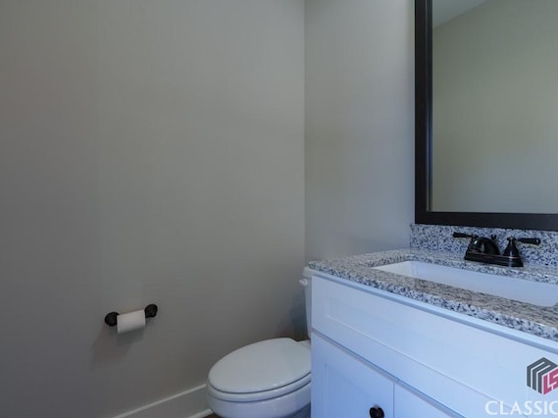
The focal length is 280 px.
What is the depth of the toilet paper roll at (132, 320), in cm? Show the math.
Edges: (116, 324), (145, 318)
True span ≈ 13.5 cm
Span in pixels = √((145 − 116)² + (324 − 318)²) = 30 px
Distance = focal length × true span ÷ span in pixels = 280 × 13.5 ÷ 30 = 126.0 cm
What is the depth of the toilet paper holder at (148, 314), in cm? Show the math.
Edges: (104, 321), (157, 309)
True span ≈ 26.2 cm
Span in pixels = √((157 − 104)² + (321 − 309)²) = 54 px
Distance = focal length × true span ÷ span in pixels = 280 × 26.2 ÷ 54 = 135.9 cm
